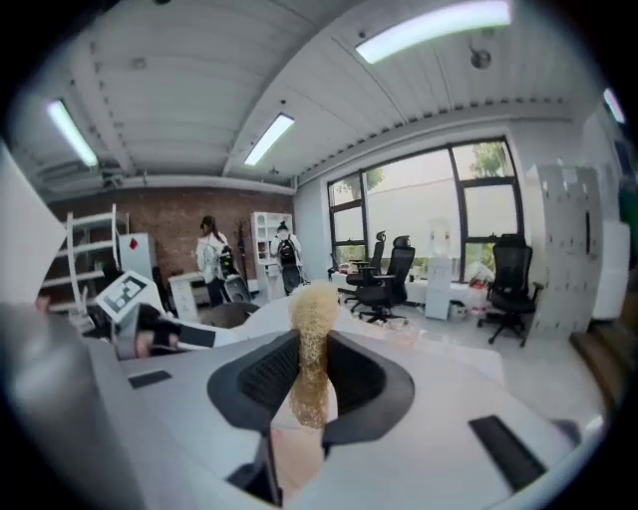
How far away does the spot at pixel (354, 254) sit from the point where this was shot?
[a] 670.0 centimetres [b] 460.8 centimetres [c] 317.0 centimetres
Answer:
c
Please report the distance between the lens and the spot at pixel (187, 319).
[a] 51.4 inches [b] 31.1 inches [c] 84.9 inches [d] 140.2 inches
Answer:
c
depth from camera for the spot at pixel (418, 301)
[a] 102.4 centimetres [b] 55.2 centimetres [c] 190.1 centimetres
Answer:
c
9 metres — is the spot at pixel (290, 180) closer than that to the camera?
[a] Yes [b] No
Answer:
a
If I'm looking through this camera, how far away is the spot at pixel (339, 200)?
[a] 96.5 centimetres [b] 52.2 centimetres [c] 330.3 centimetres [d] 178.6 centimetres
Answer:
c
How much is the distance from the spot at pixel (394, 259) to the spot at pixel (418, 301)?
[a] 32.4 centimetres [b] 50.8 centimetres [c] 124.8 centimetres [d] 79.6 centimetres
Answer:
d
